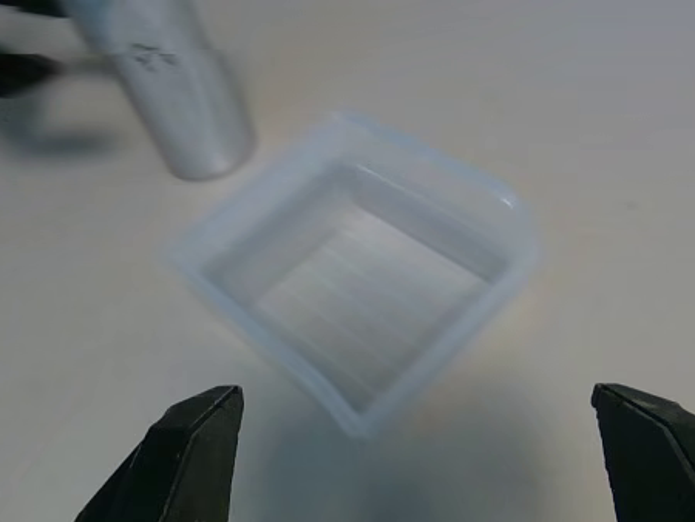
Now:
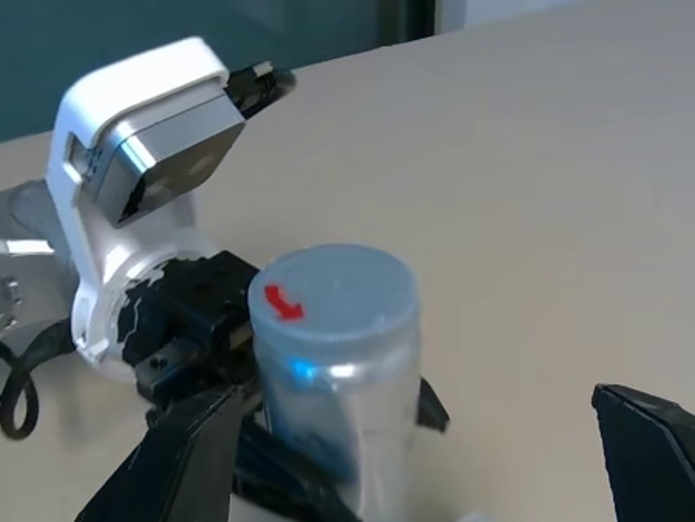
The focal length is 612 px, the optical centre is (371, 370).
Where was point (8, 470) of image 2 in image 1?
out of view
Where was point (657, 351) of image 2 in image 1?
out of view
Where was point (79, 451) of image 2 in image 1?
out of view
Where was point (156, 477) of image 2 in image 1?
on the gripper
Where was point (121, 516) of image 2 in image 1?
on the gripper
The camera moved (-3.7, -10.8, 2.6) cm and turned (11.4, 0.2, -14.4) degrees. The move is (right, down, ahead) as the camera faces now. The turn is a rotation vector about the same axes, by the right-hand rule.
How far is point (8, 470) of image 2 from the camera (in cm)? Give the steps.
Match in image 1: out of view, so can't triangulate
Estimated depth: about 33.3 cm
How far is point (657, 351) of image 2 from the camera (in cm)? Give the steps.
Match in image 1: out of view, so can't triangulate
Estimated depth: about 36.7 cm
